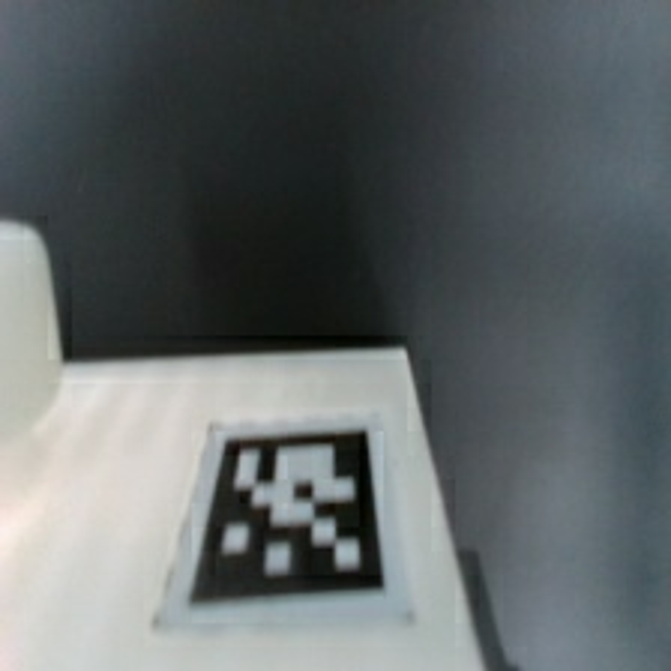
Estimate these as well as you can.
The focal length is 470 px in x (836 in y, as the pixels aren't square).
<question>So how far away from us is pixel (247, 124) in this picture (cm)?</question>
<answer>7.9 cm</answer>
<question>depth of pixel (579, 402)
Give it in cm.</question>
<answer>9.0 cm</answer>
<question>Say how far pixel (387, 235) is from pixel (579, 402). Give it in cm.</question>
<answer>4.2 cm</answer>
